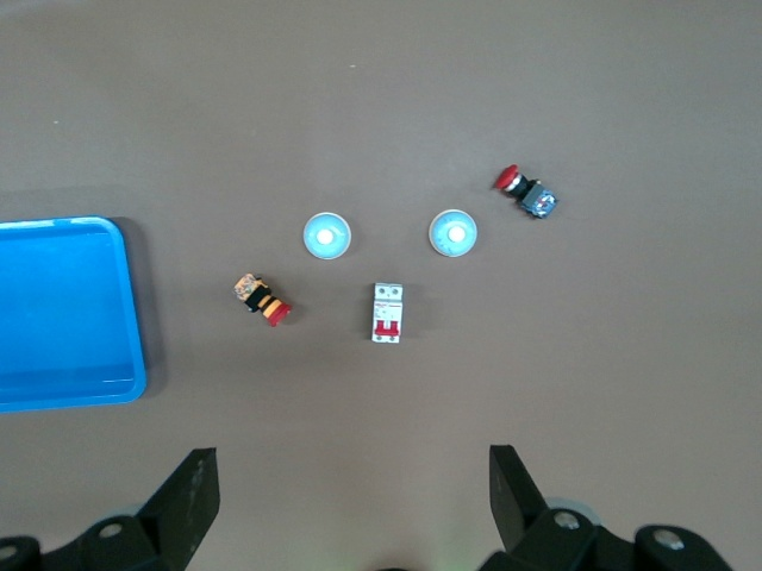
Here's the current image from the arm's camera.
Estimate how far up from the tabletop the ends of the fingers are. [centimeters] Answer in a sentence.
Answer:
The tool tip's height over the tabletop is 48.8 centimetres.
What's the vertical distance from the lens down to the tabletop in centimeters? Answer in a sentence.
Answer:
The lens's height over the tabletop is 63.9 centimetres.
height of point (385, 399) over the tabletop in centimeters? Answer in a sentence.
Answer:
Point (385, 399) is 0.0 centimetres above the tabletop.
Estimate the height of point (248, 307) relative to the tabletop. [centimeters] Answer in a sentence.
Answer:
Point (248, 307) is 3.1 centimetres above the tabletop.
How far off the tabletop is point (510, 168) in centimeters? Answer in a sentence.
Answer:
Measured up from the tabletop, point (510, 168) is at 2.0 centimetres.
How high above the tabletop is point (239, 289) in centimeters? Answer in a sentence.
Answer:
Relative to the tabletop, the height of point (239, 289) is 3.0 centimetres.
